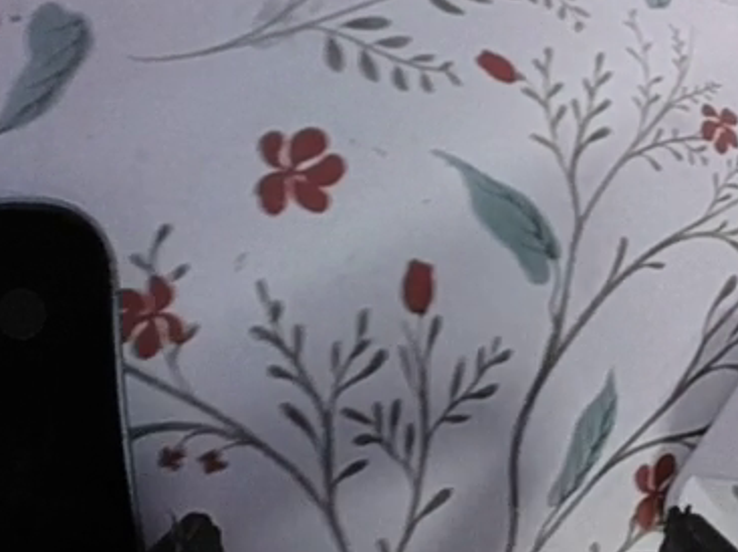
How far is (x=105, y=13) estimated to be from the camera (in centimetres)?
11.2

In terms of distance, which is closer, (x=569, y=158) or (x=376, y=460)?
(x=376, y=460)

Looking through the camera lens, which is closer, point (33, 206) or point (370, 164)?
point (33, 206)

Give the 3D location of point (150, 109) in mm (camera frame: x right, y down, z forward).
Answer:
(-38, -28, 112)

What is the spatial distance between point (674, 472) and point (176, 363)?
0.100 metres

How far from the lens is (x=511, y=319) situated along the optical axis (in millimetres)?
125

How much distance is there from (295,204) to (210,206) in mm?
15

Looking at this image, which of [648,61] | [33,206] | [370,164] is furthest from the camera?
[648,61]

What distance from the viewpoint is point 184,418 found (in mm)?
106

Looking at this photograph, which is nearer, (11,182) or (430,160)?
(11,182)

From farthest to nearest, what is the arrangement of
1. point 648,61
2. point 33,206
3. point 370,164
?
point 648,61
point 370,164
point 33,206

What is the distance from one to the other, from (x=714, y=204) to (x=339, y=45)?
0.304 feet

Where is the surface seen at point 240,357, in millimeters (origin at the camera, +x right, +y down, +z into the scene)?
(-21, 13, 111)

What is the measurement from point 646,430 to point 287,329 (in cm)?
7.5

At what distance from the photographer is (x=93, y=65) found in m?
0.111

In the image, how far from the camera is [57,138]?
4.21 inches

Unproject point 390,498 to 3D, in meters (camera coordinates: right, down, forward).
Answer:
(0.003, 0.038, 0.114)

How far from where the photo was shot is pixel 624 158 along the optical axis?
139 millimetres

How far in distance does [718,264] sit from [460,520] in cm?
8.2

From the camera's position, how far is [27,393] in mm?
94

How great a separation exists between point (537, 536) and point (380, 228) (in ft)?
0.210

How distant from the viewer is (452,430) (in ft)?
0.389

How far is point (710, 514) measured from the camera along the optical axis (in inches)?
5.06
